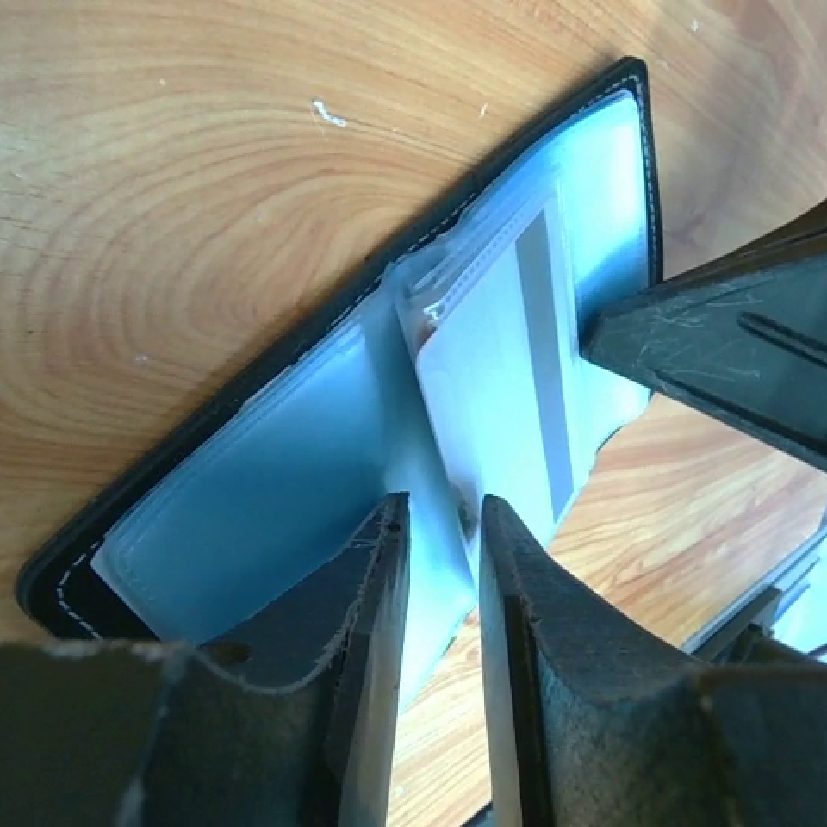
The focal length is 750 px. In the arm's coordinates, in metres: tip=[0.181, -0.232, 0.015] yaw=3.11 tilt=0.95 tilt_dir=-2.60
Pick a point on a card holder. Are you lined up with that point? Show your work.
Card holder: pixel (371, 409)
Where the gripper would land if it went straight down: (396, 488)
Gap right in the image ≈ -0.012 m
Gap up in the image ≈ 0.023 m
Image right, in the arm's axes = (cos(yaw), sin(yaw)) = (cos(3.11), sin(3.11)) = (-1.000, 0.032)
Image up, in the arm's axes = (-sin(yaw), cos(yaw)) = (-0.032, -1.000)
Move = gap right × image right + gap up × image up = -0.012 × (-1.000, 0.032) + 0.023 × (-0.032, -1.000) = (0.011, -0.023) m
Target = tip + move = (0.181, -0.232) + (0.011, -0.023) = (0.192, -0.255) m
Distance to move = √(0.011² + (-0.023)²) = 0.025 m
Lined up (within 0.02 m)? 0.025 ≥ 0.02, so no
